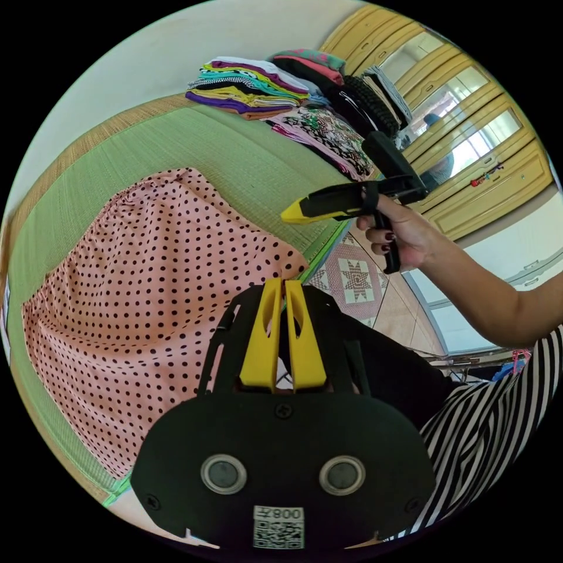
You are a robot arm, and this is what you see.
Give me the range from the camera to point (390,235). Answer: In this image, the depth of point (390,235) is roughly 16.5 centimeters.
If I'm looking through this camera, how far away is point (305,382)? Answer: Point (305,382) lies at roughly 6.2 centimeters from the camera.
Could you estimate how far point (252,421) is from the camera? Answer: The depth of point (252,421) is 4.3 centimeters.
How much distance lies between point (252,421) and point (305,382), point to point? Answer: Measured in 3D, the distance from point (252,421) to point (305,382) is 2.8 centimeters.
